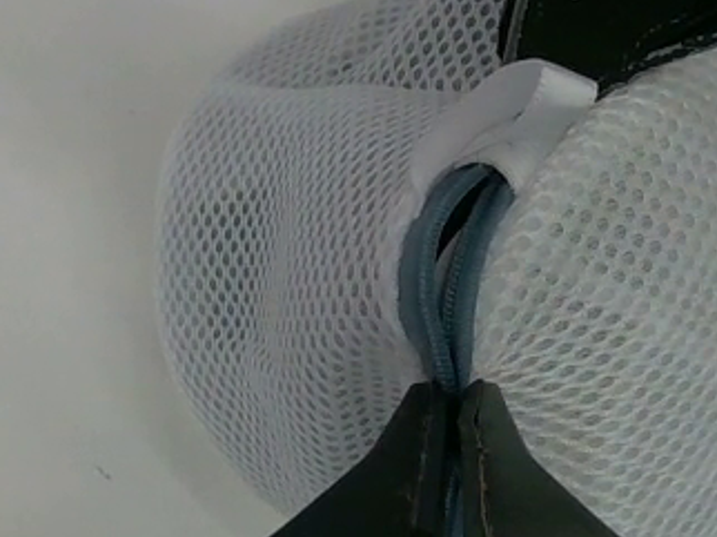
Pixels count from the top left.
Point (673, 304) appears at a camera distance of 16.0 cm.
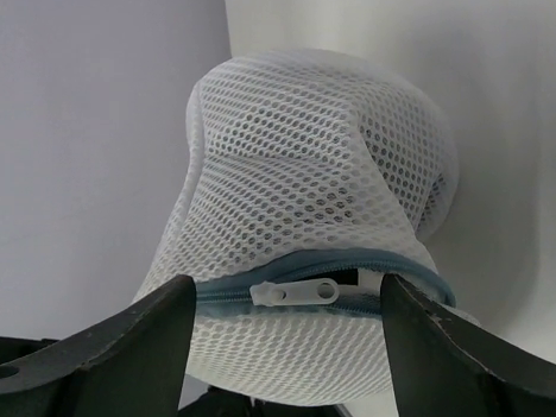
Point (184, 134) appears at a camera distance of 73.1 cm.
